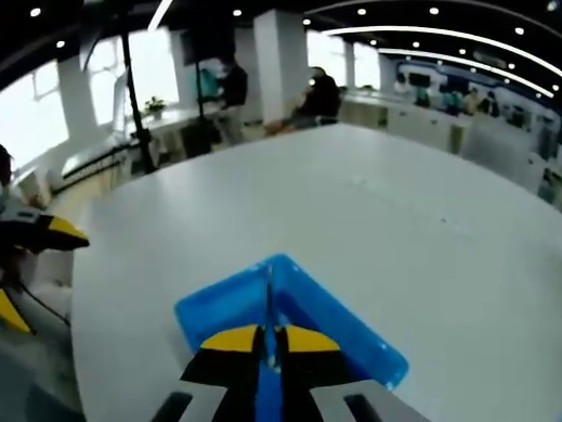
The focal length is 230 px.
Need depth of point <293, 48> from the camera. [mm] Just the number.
3038
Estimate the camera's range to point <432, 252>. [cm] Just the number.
29.1
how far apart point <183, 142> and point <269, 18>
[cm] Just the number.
246.8
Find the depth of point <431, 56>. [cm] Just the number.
358.3
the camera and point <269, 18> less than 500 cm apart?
Yes
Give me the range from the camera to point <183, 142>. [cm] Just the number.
234.0
